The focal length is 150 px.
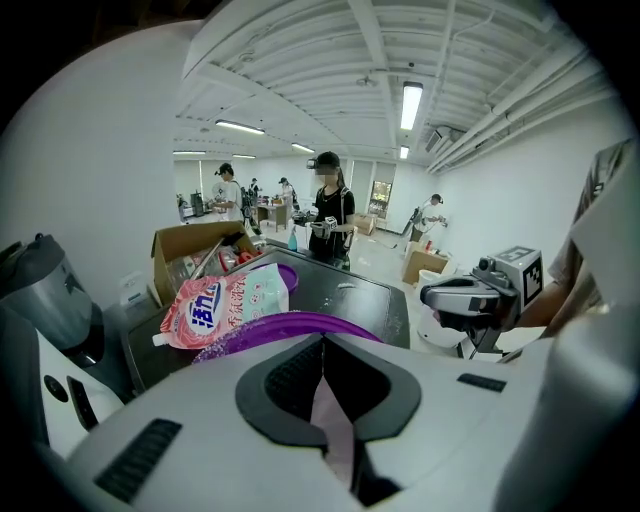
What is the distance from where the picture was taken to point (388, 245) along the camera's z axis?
13.503ft

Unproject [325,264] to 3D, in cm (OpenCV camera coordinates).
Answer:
(2.3, 1.9, 54.7)

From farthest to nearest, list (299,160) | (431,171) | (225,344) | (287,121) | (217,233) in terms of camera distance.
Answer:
1. (299,160)
2. (431,171)
3. (287,121)
4. (217,233)
5. (225,344)

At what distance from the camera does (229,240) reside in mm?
910

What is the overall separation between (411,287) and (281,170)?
5330mm

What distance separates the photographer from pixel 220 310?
24.4 centimetres

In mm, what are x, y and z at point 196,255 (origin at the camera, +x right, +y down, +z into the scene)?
(-677, -21, 699)

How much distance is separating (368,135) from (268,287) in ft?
14.336

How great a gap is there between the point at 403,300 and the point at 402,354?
1.325ft

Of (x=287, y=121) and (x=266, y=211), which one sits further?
(x=266, y=211)

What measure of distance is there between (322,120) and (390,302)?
3.873m

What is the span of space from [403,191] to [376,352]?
5676 millimetres

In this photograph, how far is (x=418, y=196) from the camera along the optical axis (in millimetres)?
4217

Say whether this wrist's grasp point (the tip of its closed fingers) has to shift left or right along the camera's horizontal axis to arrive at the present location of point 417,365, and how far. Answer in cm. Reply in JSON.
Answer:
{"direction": "right", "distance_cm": 3.6}

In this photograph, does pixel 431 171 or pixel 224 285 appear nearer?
pixel 224 285

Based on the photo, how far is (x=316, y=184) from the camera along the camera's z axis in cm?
470.4

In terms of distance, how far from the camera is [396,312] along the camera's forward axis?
1.183 ft

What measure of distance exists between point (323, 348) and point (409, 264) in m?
2.809

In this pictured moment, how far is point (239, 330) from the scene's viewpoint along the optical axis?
0.113m

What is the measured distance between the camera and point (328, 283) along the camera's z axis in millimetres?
454

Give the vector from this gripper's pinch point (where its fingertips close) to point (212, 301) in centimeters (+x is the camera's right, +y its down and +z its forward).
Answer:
(-22.1, 3.1, 14.9)

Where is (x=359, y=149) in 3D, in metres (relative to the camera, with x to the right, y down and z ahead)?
(1.280, -3.489, 4.068)

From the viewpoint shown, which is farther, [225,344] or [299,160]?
[299,160]

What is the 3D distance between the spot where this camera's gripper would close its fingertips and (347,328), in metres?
0.027

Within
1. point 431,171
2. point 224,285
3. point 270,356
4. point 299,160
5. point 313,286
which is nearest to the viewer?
point 270,356

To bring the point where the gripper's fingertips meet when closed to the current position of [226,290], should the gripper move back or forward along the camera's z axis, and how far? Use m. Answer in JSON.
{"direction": "forward", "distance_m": 0.167}

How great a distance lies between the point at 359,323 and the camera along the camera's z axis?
12.84 inches
